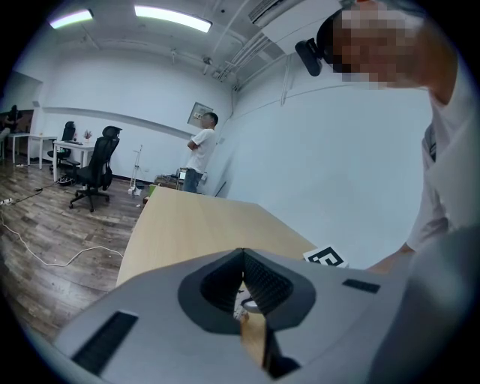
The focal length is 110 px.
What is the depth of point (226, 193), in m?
1.974
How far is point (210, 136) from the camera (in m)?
1.432
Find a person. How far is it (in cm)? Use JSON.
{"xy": [201, 150], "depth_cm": 145.5}
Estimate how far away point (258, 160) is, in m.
1.430
